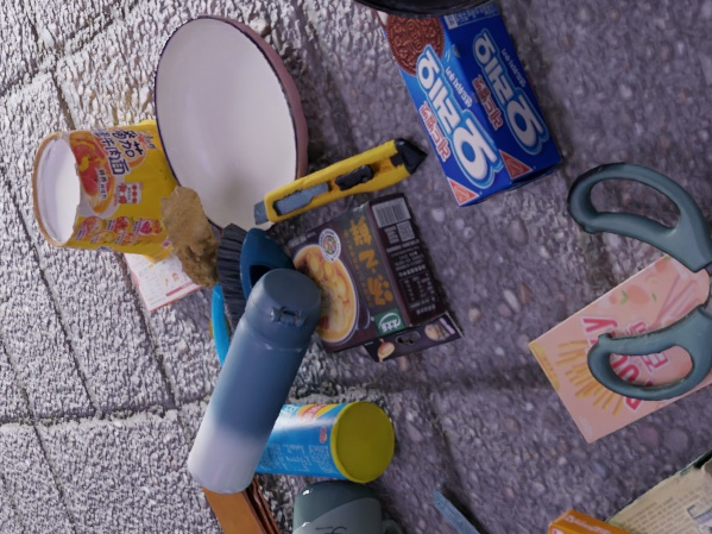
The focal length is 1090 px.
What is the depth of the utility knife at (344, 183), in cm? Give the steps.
Edge pixels: (264, 214), (423, 151)
Real size parallel to the image plane ≈ 13.6 cm
Size in the image = √((423 - 264)² + (214 - 151)²) = 171 px
Distance from the camera = focal length · real size / size in the image = 1090 · 13.6 / 171 = 86.7 cm
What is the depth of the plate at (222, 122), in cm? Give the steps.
Edge pixels: (222, 16), (222, 227)
Real size parallel to the image plane ≈ 18.3 cm
Size in the image = 227 - 16 = 211 px
Distance from the camera = focal length · real size / size in the image = 1090 · 18.3 / 211 = 94.5 cm
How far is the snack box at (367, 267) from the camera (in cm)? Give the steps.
Edge pixels: (345, 210), (406, 355)
Real size parallel to the image plane ≈ 12.8 cm
Size in the image = √((406 - 345)² + (355 - 210)²) = 157 px
Distance from the camera = focal length · real size / size in the image = 1090 · 12.8 / 157 = 88.9 cm
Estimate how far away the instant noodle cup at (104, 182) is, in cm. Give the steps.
Edge pixels: (31, 184), (178, 184)
Real size parallel to the image plane ≈ 14.2 cm
Size in the image = 178 - 31 = 147 px
Distance from the camera = focal length · real size / size in the image = 1090 · 14.2 / 147 = 105.3 cm
